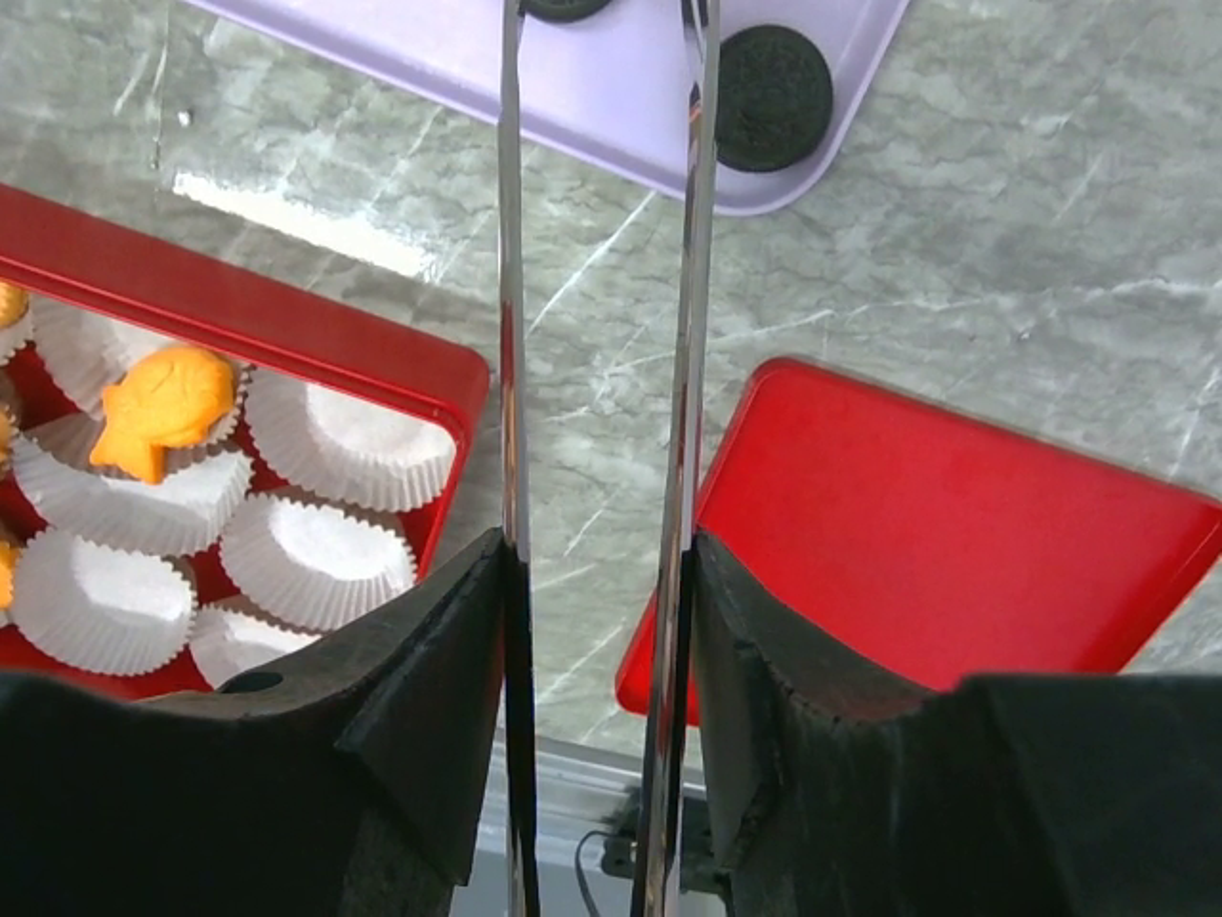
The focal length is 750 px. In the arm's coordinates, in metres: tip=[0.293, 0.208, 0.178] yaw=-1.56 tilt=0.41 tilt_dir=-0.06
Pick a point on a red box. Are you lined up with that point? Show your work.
Red box: at (79, 258)
Spot straight below the gripper: (603, 313)
Offset right in the picture: about -0.170 m
Offset up in the picture: about 0.033 m
Picture right, in the arm's axes = (cos(yaw), sin(yaw)) = (cos(-1.56), sin(-1.56)) = (0.011, -1.000)
Picture up, in the arm's axes = (-sin(yaw), cos(yaw)) = (1.000, 0.011)
Move = offset right * picture right + offset up * picture up = -0.170 * (0.011, -1.000) + 0.033 * (1.000, 0.011) = (0.031, 0.170) m
New position = tip + move = (0.293, 0.208) + (0.031, 0.170) = (0.324, 0.378) m
Distance to move = sqrt(0.031^2 + 0.170^2) = 0.173 m
Lined up (within 0.02 m)? 0.173 >= 0.02, so no
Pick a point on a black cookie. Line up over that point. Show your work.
Black cookie: at (774, 106)
Spot straight below the gripper: (603, 313)
Offset right in the picture: about 0.058 m
Offset up in the picture: about 0.075 m
Picture right, in the arm's axes = (cos(yaw), sin(yaw)) = (cos(-1.56), sin(-1.56)) = (0.011, -1.000)
Picture up, in the arm's axes = (-sin(yaw), cos(yaw)) = (1.000, 0.011)
Move = offset right * picture right + offset up * picture up = 0.058 * (0.011, -1.000) + 0.075 * (1.000, 0.011) = (0.076, -0.057) m
New position = tip + move = (0.293, 0.208) + (0.076, -0.057) = (0.369, 0.151) m
Distance to move = sqrt(0.076^2 + (-0.057)^2) = 0.095 m
Lined up already (within 0.02 m)? 0.095 >= 0.02, so no
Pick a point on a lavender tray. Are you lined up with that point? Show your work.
Lavender tray: at (604, 77)
Spot straight below the gripper: (603, 313)
Offset right in the picture: about 0.002 m
Offset up in the picture: about 0.084 m
Picture right, in the arm's axes = (cos(yaw), sin(yaw)) = (cos(-1.56), sin(-1.56)) = (0.011, -1.000)
Picture up, in the arm's axes = (-sin(yaw), cos(yaw)) = (1.000, 0.011)
Move = offset right * picture right + offset up * picture up = 0.002 * (0.011, -1.000) + 0.084 * (1.000, 0.011) = (0.084, -0.001) m
New position = tip + move = (0.293, 0.208) + (0.084, -0.001) = (0.377, 0.207) m
Distance to move = sqrt(0.084^2 + (-0.001)^2) = 0.084 m
Lined up (within 0.02 m)? 0.084 >= 0.02, so no
